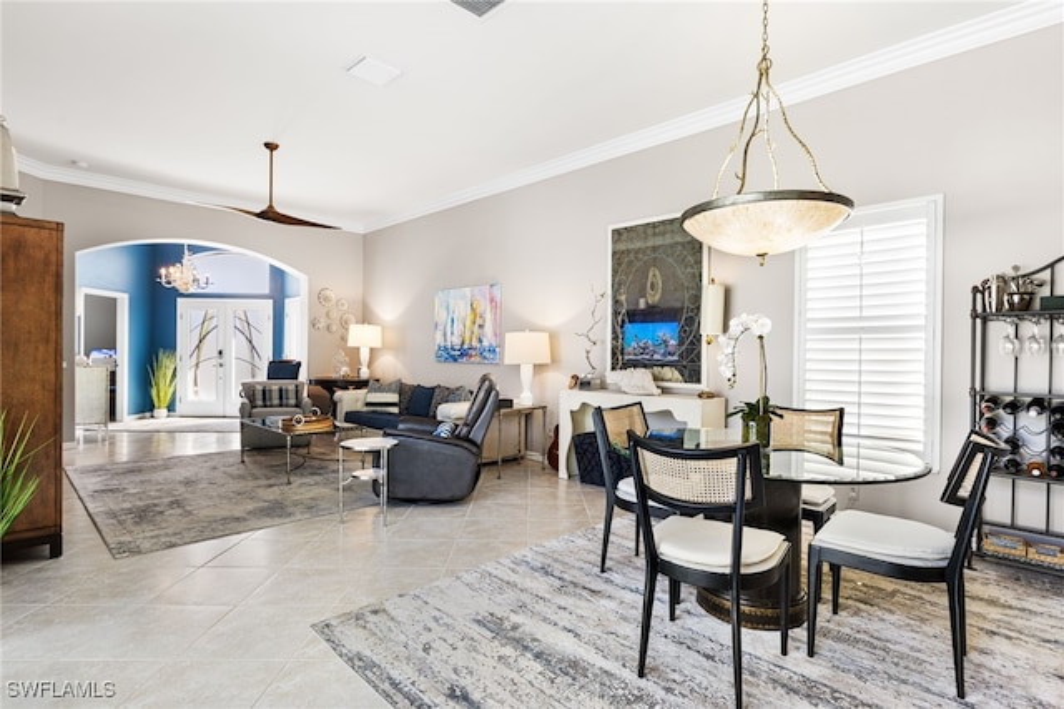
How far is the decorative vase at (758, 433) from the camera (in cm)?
274.0
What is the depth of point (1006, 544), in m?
3.182
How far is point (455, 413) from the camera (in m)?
5.746
